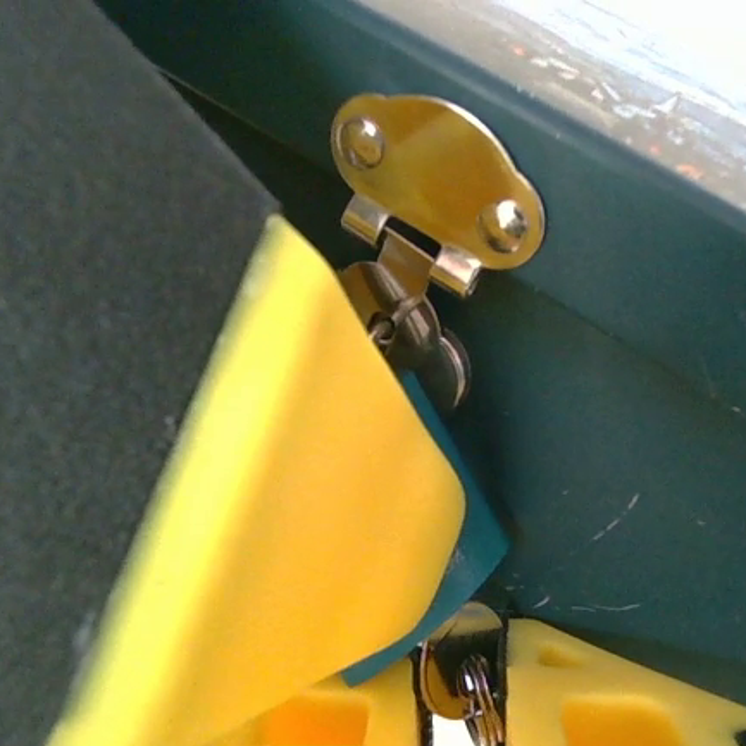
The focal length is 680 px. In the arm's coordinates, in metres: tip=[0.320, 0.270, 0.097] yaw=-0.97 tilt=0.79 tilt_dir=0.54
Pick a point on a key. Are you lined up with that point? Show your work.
Key: pixel (459, 691)
Where the gripper would land if lowered vertically: (464, 655)
Offset right in the picture ≈ -0.001 m
Offset up in the picture ≈ -0.004 m
Picture right, in the arm's axes = (cos(yaw), sin(yaw)) = (cos(-0.97), sin(-0.97)) = (0.565, -0.825)
Picture up, in the arm's axes = (-sin(yaw), cos(yaw)) = (0.825, 0.565)
Move = offset right × picture right + offset up × picture up = -0.001 × (0.565, -0.825) + (-0.004) × (0.825, 0.565) = (-0.004, -0.001) m
New position = tip + move = (0.320, 0.270) + (-0.004, -0.001) = (0.316, 0.269) m
Length of the move = √((-0.004)² + (-0.001)²) = 0.004 m
Lined up (within 0.02 m)? 0.004 < 0.02, so yes
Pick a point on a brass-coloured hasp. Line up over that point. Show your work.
Brass-coloured hasp: pixel (438, 173)
Where the gripper would land if lowered vertically: (464, 655)
Offset right in the picture ≈ -0.006 m
Offset up in the picture ≈ 0.041 m
Picture right, in the arm's axes = (cos(yaw), sin(yaw)) = (cos(-0.97), sin(-0.97)) = (0.565, -0.825)
Picture up, in the arm's axes = (-sin(yaw), cos(yaw)) = (0.825, 0.565)
Move = offset right × picture right + offset up × picture up = -0.006 × (0.565, -0.825) + 0.041 × (0.825, 0.565) = (0.030, 0.028) m
New position = tip + move = (0.320, 0.270) + (0.030, 0.028) = (0.350, 0.298) m
Length of the move = √(0.030² + 0.028²) = 0.041 m
Lined up before moving (within 0.02 m)? 0.041 ≥ 0.02, so no
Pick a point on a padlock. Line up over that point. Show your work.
Padlock: pixel (488, 540)
Where the gripper would land if lowered vertically: (464, 655)
Offset right in the picture ≈ 0.002 m
Offset up in the picture ≈ 0.013 m
Picture right, in the arm's axes = (cos(yaw), sin(yaw)) = (cos(-0.97), sin(-0.97)) = (0.565, -0.825)
Picture up, in the arm's axes = (-sin(yaw), cos(yaw)) = (0.825, 0.565)
Move = offset right × picture right + offset up × picture up = 0.002 × (0.565, -0.825) + 0.013 × (0.825, 0.565) = (0.012, 0.006) m
New position = tip + move = (0.320, 0.270) + (0.012, 0.006) = (0.332, 0.276) m
Length of the move = √(0.012² + 0.006²) = 0.013 m
Lined up before moving (within 0.02 m)? 0.013 < 0.02, so yes
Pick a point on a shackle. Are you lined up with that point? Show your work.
Shackle: pixel (426, 336)
Where the gripper would land if lowered vertically: (464, 655)
Offset right in the picture ≈ -0.006 m
Offset up in the picture ≈ 0.032 m
Picture right, in the arm's axes = (cos(yaw), sin(yaw)) = (cos(-0.97), sin(-0.97)) = (0.565, -0.825)
Picture up, in the arm's axes = (-sin(yaw), cos(yaw)) = (0.825, 0.565)
Move = offset right × picture right + offset up × picture up = -0.006 × (0.565, -0.825) + 0.032 × (0.825, 0.565) = (0.023, 0.023) m
New position = tip + move = (0.320, 0.270) + (0.023, 0.023) = (0.343, 0.293) m
Length of the move = √(0.023² + 0.023²) = 0.033 m
Lined up (within 0.02 m)? 0.033 ≥ 0.02, so no
